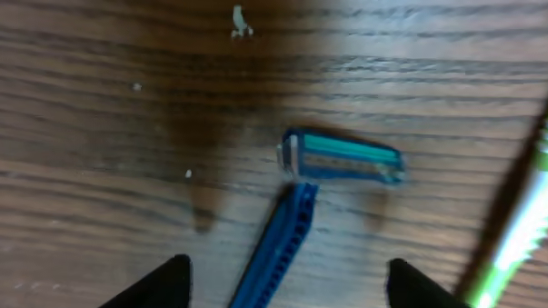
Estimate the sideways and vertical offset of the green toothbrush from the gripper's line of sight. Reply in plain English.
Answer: Jog 7.9 cm to the right and 1.7 cm up.
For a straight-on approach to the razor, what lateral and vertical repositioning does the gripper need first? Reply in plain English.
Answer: 1.6 cm to the right and 3.4 cm up.
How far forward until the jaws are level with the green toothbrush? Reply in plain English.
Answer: Looks like 0.8 cm.
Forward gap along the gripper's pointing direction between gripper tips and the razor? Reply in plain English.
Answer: Estimated 1.2 cm.
